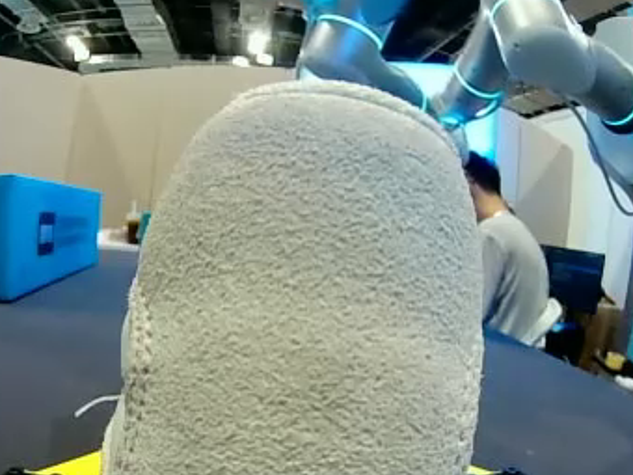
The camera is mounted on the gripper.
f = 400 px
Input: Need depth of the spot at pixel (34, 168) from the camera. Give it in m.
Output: About 2.134 m from the camera.
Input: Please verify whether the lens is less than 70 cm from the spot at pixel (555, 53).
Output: yes
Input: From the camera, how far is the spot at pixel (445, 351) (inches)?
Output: About 2.5 in from the camera.
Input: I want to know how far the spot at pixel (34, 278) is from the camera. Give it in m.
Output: The spot at pixel (34, 278) sits about 0.390 m away.
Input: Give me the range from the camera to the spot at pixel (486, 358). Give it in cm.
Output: About 37.9 cm from the camera.
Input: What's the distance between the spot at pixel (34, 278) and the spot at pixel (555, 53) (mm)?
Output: Around 732 mm, point to point.
